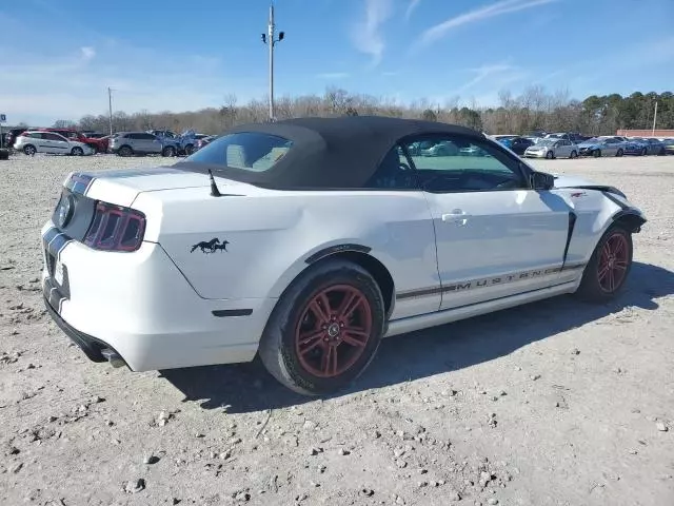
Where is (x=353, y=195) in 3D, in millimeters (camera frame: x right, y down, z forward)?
(93, -328, 3191)

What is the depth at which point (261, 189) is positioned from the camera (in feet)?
9.78

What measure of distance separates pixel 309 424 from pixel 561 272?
8.43 ft

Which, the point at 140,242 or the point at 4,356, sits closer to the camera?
the point at 140,242

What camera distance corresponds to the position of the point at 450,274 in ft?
11.8

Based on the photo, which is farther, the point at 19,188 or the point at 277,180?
the point at 19,188

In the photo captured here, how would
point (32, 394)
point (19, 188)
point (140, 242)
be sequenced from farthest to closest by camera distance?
point (19, 188) → point (32, 394) → point (140, 242)

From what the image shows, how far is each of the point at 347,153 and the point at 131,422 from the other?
190 centimetres

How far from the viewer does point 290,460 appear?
259 centimetres

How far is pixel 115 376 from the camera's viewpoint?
337cm

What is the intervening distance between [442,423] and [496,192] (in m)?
1.76

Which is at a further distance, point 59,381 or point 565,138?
point 565,138

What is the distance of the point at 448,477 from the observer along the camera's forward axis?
98.0 inches

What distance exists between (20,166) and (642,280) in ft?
74.2

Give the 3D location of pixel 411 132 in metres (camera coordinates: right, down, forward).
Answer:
(0.49, -0.79, 3.66)

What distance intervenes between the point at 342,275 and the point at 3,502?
6.03ft

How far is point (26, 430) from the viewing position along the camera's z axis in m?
2.75

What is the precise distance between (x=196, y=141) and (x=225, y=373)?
36119mm

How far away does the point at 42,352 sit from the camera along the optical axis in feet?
11.9

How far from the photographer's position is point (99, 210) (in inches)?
114

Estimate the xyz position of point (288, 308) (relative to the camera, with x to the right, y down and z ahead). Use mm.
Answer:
(-259, 292, 2951)

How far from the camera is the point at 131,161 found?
87.5ft

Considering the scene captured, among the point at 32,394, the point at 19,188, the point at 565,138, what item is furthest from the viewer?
the point at 565,138
